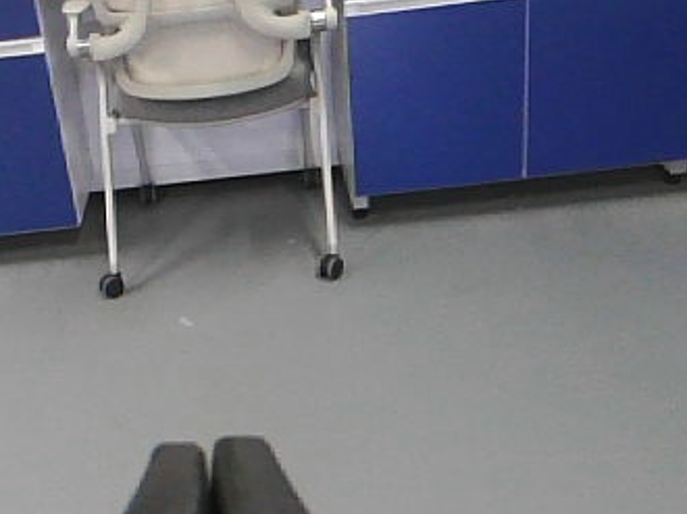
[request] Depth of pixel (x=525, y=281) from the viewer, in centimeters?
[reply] 214.4
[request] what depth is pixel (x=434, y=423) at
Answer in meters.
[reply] 1.742
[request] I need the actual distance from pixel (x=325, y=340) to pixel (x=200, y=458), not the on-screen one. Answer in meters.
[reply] 1.881
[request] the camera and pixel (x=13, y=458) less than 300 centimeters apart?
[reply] Yes.
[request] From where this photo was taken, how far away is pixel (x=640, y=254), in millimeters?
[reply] 2209
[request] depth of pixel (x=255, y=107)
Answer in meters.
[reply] 2.128
